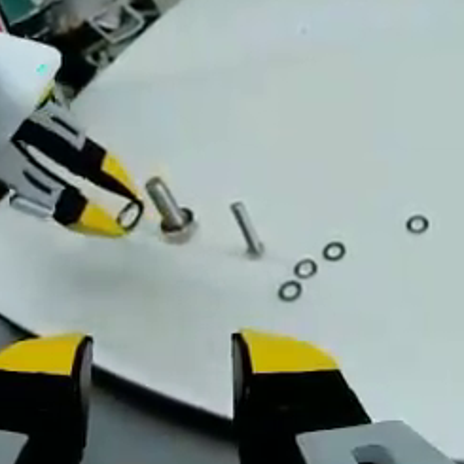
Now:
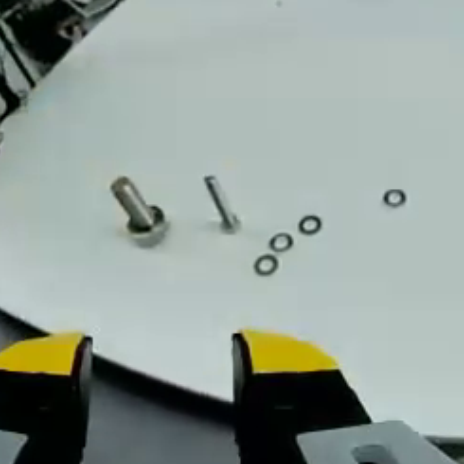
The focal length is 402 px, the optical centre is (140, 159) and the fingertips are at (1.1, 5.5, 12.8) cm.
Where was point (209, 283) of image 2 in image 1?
[232, 308]
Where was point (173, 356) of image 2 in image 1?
[185, 378]
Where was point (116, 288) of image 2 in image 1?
[139, 311]
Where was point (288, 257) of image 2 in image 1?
[312, 283]
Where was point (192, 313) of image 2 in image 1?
[212, 336]
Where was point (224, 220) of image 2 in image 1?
[250, 246]
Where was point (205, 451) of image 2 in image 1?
out of view
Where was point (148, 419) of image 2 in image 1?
[157, 437]
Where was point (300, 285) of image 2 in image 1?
[324, 310]
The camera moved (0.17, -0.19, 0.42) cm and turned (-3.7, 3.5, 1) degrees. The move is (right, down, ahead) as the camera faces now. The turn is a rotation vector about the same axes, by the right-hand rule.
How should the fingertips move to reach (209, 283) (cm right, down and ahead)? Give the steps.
Match in image 1: (232, 308)
Lens distortion: too large to triangulate
Depth by eye ~ 30.6 cm
Right of the camera ~ 5.5 cm
Down from the camera ~ 9.8 cm
From the fingertips = (right, down, depth) - fingertips = (5.5, 9.8, 30.6) - (1.1, 5.5, 12.8) = (4.4, 4.3, 17.8) cm
Between the fingers? no
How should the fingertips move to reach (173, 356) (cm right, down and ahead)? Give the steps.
Match in image 1: (185, 378)
Lens distortion: too large to triangulate
Depth by eye ~ 26.9 cm
Right of the camera ~ 2.4 cm
Down from the camera ~ 14.5 cm
From the fingertips = (right, down, depth) - fingertips = (2.4, 14.5, 26.9) - (1.1, 5.5, 12.8) = (1.3, 9.0, 14.1) cm
Between the fingers? no
